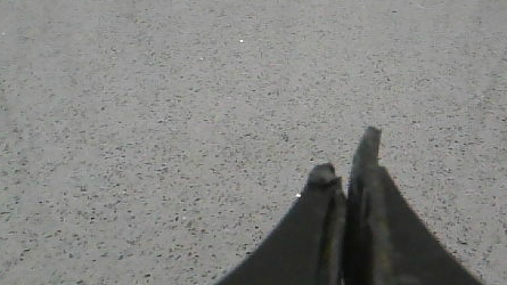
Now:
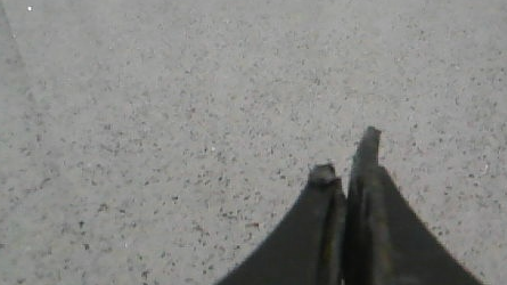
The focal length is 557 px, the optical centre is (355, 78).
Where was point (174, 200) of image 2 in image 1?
[146, 271]
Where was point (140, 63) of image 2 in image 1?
[114, 105]
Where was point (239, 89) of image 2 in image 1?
[211, 141]
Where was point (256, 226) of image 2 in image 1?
out of view
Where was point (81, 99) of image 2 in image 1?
[56, 148]
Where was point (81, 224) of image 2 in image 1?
out of view
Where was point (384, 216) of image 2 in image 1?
on the gripper
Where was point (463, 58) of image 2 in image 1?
[425, 110]
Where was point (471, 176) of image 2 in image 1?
hidden
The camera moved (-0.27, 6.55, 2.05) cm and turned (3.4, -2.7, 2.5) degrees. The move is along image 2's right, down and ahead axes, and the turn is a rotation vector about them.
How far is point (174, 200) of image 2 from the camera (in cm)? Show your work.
Match in image 1: (146, 271)
Lens distortion: small
Without the rotation = (146, 271) rotated by (-3.4, 2.7, -2.5) degrees = (180, 314)
Disparity in y = 314 − 200 = 114 px
Pixels from centre = 314 − 78 = 236 px
Depth = (focal length × move down − pixels from centre × move ahead) ÷ disparity = (557 × 6.55 − 236 × 2.05) ÷ 114 = (3648.35 − 483.8) ÷ 114 = 3164.55 ÷ 114 = 27.8 cm
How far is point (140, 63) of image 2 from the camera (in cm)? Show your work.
Match in image 1: (114, 105)
Lens distortion: small
Without the rotation = (114, 105) rotated by (-3.4, 2.7, -2.5) degrees = (146, 147)
Disparity in y = 147 − 63 = 84 px
Pixels from centre = 147 − 78 = 69 px
Depth = (focal length × move down − pixels from centre × move ahead) ÷ disparity = (557 × 6.55 − 69 × 2.05) ÷ 84 = (3648.35 − 141.45) ÷ 84 = 3506.9 ÷ 84 = 41.7 cm
